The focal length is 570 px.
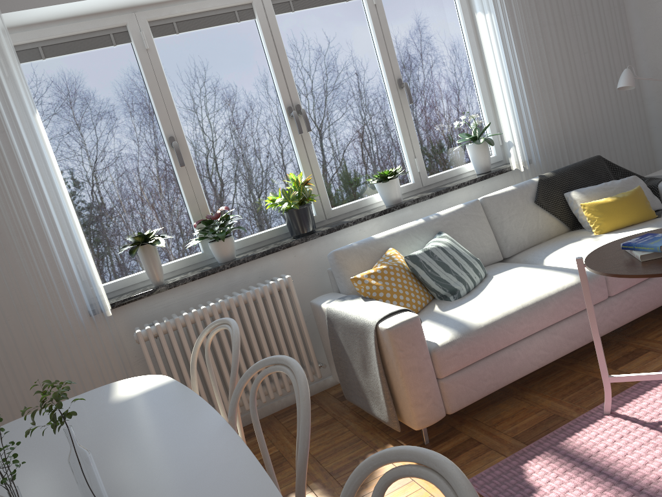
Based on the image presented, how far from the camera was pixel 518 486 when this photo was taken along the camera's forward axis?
2.09 meters

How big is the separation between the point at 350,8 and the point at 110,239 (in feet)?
6.95

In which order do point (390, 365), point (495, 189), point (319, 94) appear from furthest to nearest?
1. point (495, 189)
2. point (319, 94)
3. point (390, 365)

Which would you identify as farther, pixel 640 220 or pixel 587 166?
pixel 587 166

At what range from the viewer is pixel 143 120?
3.30 metres

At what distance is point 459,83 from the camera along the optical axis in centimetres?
410

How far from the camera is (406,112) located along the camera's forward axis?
154 inches

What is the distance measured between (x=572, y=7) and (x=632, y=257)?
2.66 metres

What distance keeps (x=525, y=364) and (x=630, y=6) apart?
3165 mm

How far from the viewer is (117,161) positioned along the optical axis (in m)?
3.26

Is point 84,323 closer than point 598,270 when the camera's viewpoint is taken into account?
No

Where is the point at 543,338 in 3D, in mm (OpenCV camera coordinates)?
(1003, 376, 2708)

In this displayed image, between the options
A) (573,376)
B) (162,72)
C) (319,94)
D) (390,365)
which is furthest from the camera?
(319,94)

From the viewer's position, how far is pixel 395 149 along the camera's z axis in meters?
3.93

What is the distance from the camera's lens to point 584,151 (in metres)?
4.15

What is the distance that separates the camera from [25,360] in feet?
9.27

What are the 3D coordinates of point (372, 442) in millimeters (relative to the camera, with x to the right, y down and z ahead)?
(198, 874, 2728)

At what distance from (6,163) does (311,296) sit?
68.9 inches

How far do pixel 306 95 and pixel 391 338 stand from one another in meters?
1.91

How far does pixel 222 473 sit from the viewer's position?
1.20 meters

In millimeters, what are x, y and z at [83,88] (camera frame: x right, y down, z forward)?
(-1372, -938, 3173)

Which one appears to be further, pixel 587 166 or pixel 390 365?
pixel 587 166

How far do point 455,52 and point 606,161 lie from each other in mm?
1282
